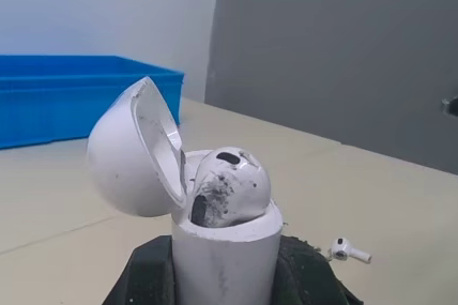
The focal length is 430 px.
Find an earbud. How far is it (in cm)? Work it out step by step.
Pixel: (232, 195)
Endpoints: (230, 147), (230, 225)
Size in pixels = 225 − 147 = 78 px
Real size ≈ 1.4 cm
Depth = focal length × real size ÷ size in pixels = 430 × 1.4 ÷ 78 = 7.7 cm
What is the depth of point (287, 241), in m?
0.083
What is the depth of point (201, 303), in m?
0.077
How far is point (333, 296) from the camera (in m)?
0.068
